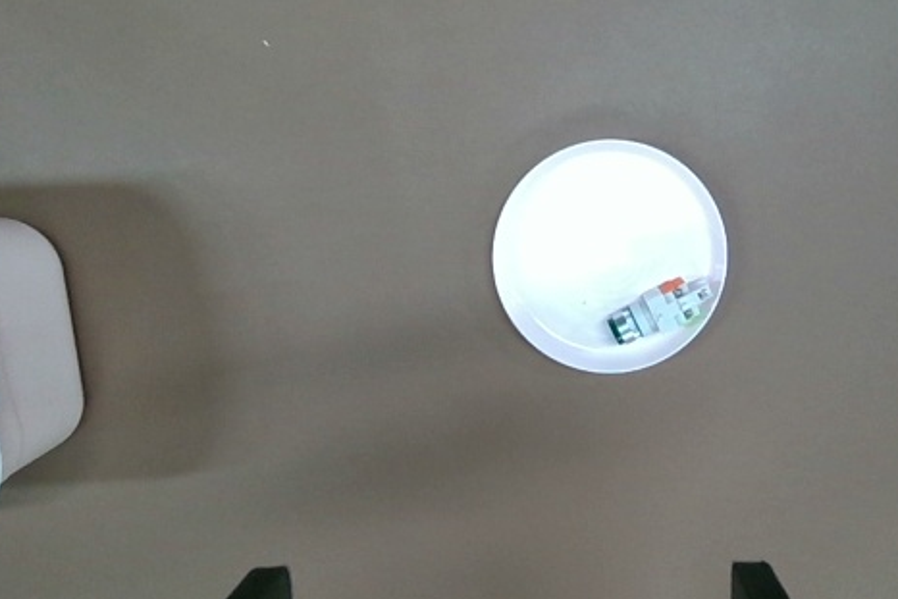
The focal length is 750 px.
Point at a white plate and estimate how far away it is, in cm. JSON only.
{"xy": [609, 218], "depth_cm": 59.5}
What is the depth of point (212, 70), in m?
0.592
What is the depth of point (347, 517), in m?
0.651
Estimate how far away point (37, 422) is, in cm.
56.6
